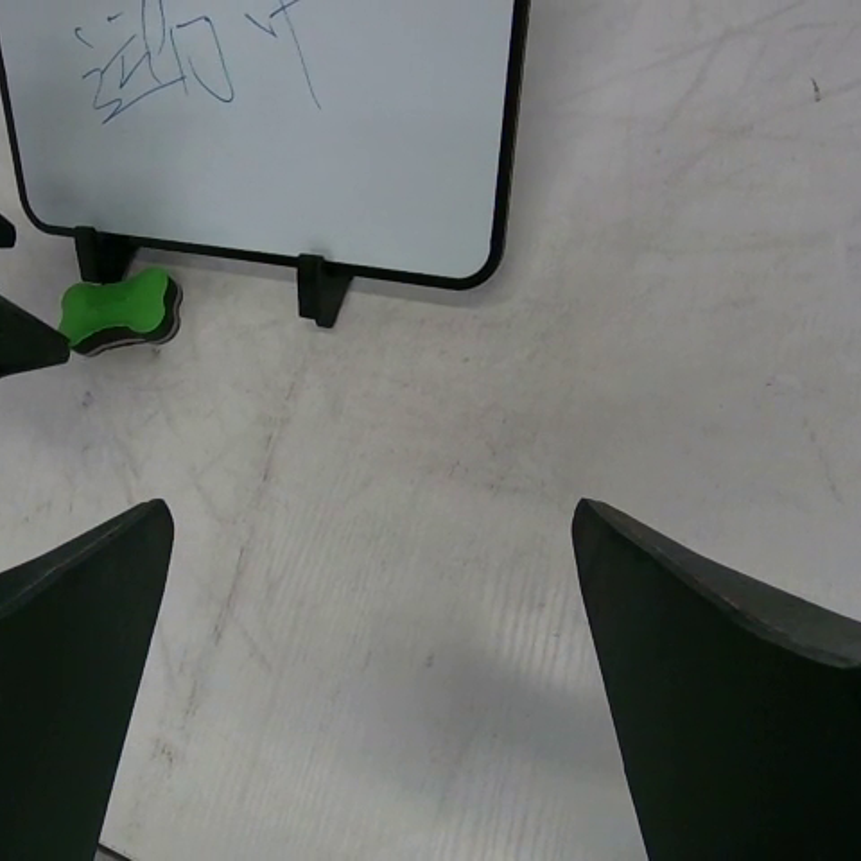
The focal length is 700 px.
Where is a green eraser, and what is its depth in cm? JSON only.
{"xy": [117, 313], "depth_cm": 38.7}
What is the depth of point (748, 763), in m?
0.081
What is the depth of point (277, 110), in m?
0.324
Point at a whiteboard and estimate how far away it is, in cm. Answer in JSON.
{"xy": [338, 144], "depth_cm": 31.7}
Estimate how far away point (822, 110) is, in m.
0.312
